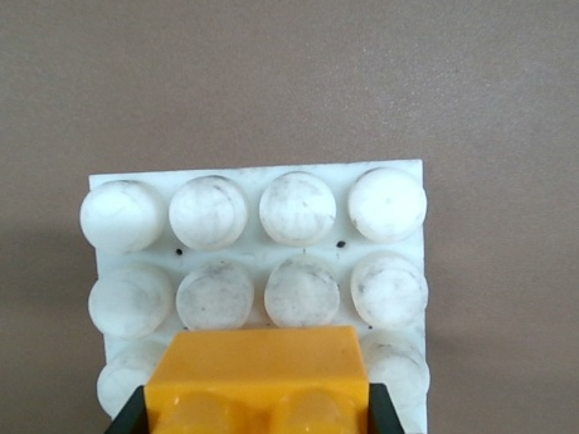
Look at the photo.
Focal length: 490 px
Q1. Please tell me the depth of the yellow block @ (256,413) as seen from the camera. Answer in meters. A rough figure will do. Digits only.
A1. 0.13

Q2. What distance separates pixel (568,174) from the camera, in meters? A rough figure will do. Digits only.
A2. 0.18

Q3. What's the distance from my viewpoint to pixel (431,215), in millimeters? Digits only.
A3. 184

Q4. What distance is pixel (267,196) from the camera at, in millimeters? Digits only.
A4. 163

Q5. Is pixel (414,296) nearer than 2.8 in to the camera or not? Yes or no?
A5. no

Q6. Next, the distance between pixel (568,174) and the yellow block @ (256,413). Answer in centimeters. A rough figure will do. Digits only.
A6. 14

